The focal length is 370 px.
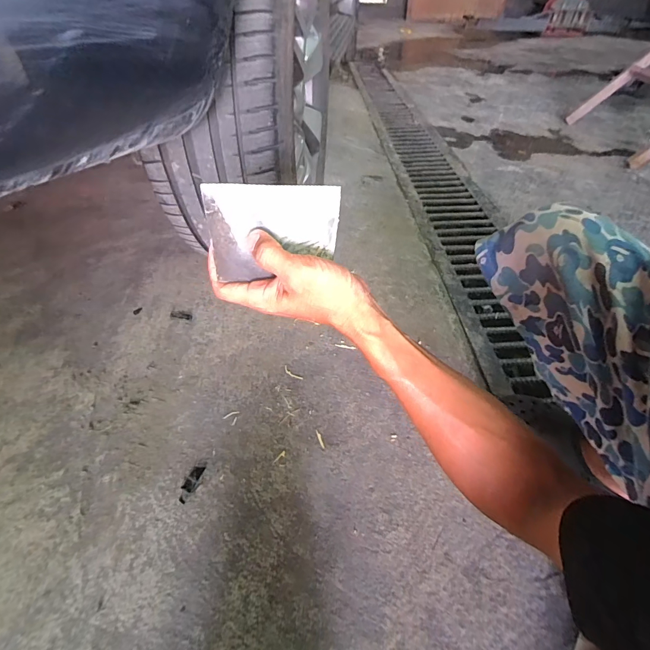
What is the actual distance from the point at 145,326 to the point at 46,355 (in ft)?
0.642

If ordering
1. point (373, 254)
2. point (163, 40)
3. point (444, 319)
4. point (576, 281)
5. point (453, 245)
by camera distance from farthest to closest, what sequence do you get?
point (453, 245)
point (373, 254)
point (444, 319)
point (576, 281)
point (163, 40)

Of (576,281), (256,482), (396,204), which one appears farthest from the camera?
(396,204)

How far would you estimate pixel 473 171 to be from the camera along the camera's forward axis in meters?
1.510

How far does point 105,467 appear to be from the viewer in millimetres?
604

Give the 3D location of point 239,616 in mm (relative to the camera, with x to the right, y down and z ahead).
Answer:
(-111, 375, 473)

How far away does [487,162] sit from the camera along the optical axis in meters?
1.563

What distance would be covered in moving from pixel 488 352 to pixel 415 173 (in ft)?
3.118

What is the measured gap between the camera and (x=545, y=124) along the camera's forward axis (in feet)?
6.319

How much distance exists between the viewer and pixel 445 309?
913 millimetres

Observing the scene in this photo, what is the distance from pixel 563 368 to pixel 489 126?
1877 millimetres

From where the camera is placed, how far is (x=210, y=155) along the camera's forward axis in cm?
57.2

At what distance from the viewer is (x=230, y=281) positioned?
32.8 cm

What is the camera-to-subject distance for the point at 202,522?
1.771 feet

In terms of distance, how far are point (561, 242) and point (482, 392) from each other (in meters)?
0.226

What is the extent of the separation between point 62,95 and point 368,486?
0.588 meters

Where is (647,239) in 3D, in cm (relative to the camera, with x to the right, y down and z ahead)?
(102.5, -27.3, 116.9)

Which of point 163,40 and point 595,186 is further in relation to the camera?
point 595,186

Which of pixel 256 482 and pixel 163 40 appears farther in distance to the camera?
pixel 256 482

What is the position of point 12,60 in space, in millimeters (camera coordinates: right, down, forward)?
(-188, -159, 221)

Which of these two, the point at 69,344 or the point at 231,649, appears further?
the point at 69,344

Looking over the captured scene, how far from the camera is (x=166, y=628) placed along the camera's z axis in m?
0.463

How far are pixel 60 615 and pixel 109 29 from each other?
0.654 meters
